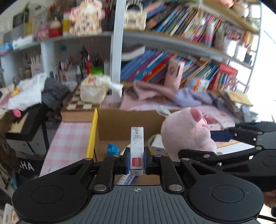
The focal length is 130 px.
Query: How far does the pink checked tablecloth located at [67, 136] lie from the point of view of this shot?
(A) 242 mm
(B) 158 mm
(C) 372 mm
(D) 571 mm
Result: C
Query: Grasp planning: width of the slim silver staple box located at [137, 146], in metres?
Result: 0.014 m
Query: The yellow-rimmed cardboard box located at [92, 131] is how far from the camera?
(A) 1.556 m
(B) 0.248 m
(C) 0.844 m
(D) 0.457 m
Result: B
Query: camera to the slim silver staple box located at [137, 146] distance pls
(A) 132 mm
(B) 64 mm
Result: A
